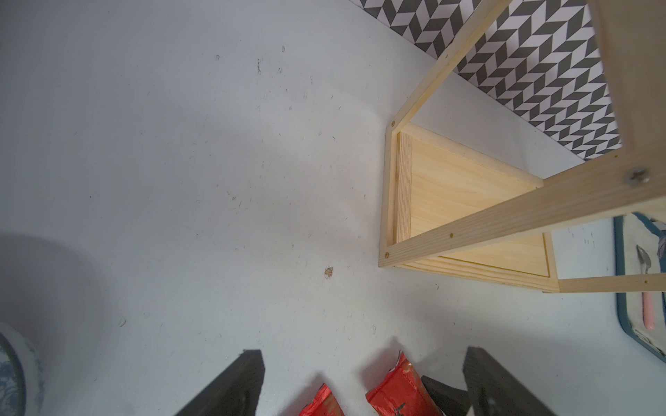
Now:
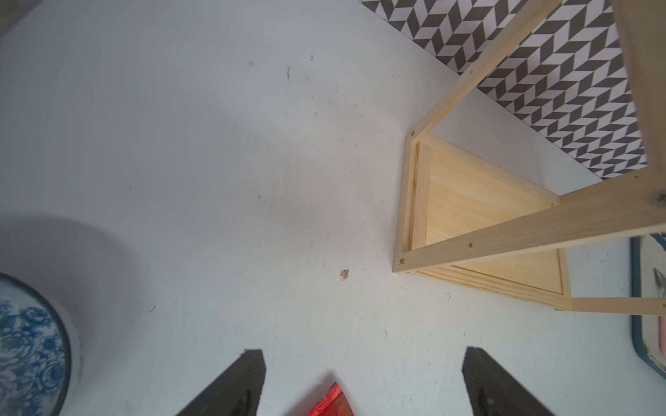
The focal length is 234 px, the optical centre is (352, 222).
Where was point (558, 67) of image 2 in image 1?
[537, 49]
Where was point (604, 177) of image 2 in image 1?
[586, 158]
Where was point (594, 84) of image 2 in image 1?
[573, 65]
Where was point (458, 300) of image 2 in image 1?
[446, 290]
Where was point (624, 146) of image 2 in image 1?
[605, 126]
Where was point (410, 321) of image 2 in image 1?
[399, 315]
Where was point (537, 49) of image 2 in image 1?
[515, 31]
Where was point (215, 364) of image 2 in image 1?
[194, 376]
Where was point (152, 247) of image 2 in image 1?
[117, 258]
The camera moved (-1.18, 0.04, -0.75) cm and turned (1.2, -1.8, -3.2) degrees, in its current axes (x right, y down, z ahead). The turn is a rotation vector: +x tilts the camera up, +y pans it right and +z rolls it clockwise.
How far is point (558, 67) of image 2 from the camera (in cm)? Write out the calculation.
Match in image 1: (537, 49)
Lens distortion: small, but non-square pixels can throw off triangulation
Depth by eye ≈ 38.1 cm
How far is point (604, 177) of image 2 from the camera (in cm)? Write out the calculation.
Match in image 1: (586, 158)
Lens distortion: small
With the camera's turn undone = (586, 158) rotated by (-1.2, 1.8, 3.2) degrees = (603, 175)
Disparity in y = 175 - 177 = -2 px, too small to triangulate
Depth by eye ≈ 53.4 cm
